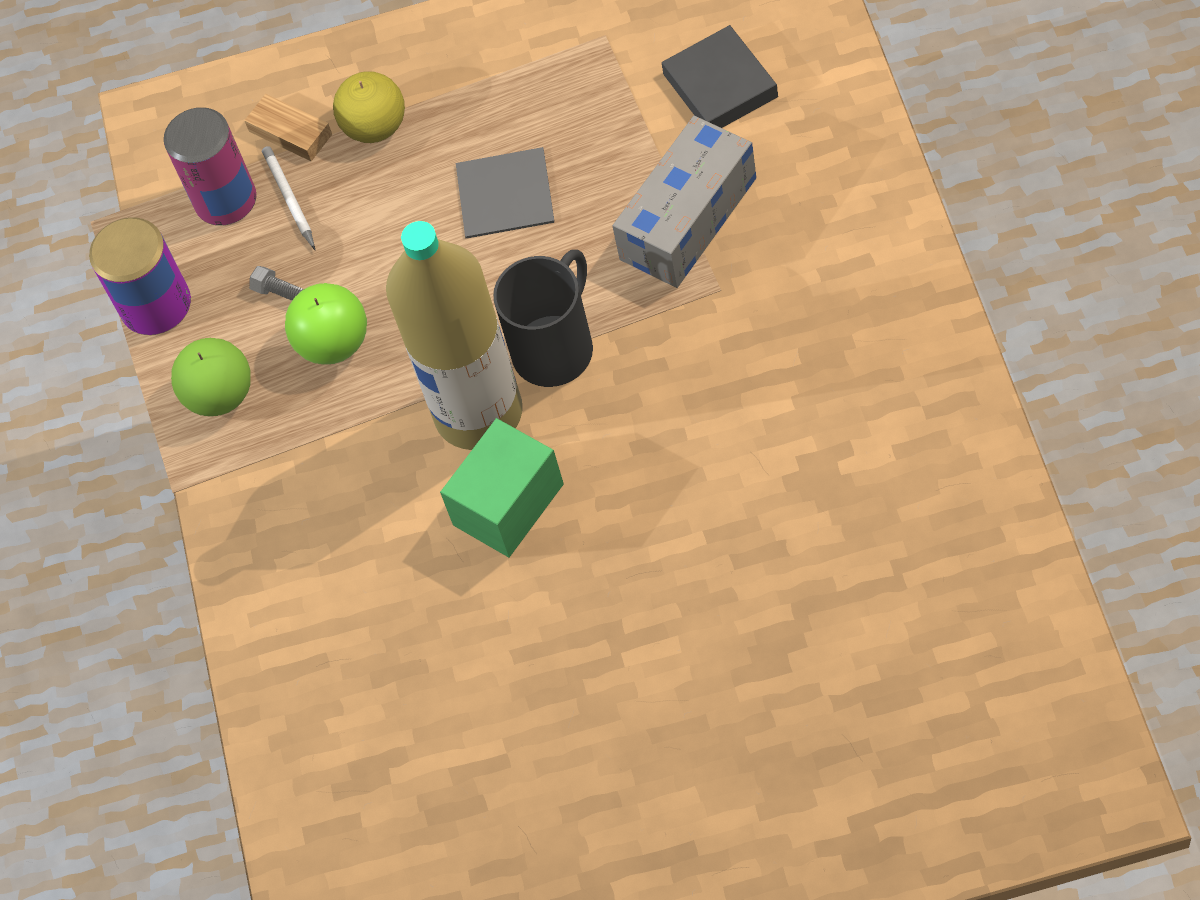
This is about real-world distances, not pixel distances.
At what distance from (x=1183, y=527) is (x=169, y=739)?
1.322 metres

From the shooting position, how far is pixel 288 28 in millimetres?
3741

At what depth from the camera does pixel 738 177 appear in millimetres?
2473

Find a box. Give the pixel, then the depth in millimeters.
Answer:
(502,487), 2307 millimeters

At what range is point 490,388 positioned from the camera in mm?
2327

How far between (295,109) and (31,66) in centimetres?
130.0

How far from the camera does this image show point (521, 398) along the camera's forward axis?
2.428 metres

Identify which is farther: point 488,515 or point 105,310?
point 105,310

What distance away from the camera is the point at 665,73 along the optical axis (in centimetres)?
258.2

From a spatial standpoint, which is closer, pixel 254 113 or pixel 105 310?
pixel 254 113

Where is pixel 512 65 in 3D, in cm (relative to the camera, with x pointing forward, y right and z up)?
(262.3, -9.2, 40.2)

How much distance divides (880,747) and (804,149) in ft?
2.122

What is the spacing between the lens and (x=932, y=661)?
225.1 centimetres

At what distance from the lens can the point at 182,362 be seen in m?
2.419

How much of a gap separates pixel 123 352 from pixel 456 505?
1.316 metres

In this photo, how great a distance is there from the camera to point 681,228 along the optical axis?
242.4 centimetres

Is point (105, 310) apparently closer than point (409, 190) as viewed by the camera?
No

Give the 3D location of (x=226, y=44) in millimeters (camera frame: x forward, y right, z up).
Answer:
(3741, -557, 605)
